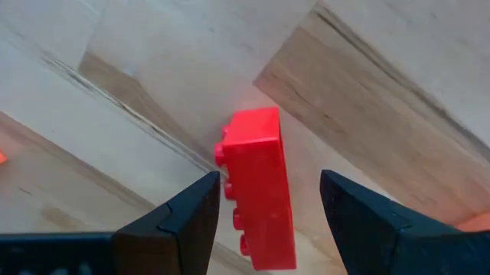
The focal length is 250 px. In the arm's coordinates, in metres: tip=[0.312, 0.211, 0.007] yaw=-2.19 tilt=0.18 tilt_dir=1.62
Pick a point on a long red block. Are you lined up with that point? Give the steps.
Long red block: pixel (259, 196)
Going straight down, the gripper lands at: (273, 180)
Error right in the image ~ -0.004 m
Error up in the image ~ 0.004 m
Image right, in the arm's axes = (cos(yaw), sin(yaw)) = (cos(-2.19), sin(-2.19)) = (-0.580, -0.814)
Image up, in the arm's axes = (-sin(yaw), cos(yaw)) = (0.814, -0.580)
Move = error right * image right + error up * image up = -0.004 * (-0.580, -0.814) + 0.004 * (0.814, -0.580) = (0.006, 0.001) m
New position = tip + move = (0.312, 0.211) + (0.006, 0.001) = (0.318, 0.212) m
Distance to move = sqrt(0.006**2 + 0.001**2) = 0.006 m
Lined up (within 0.02 m)? 0.006 < 0.02, so yes
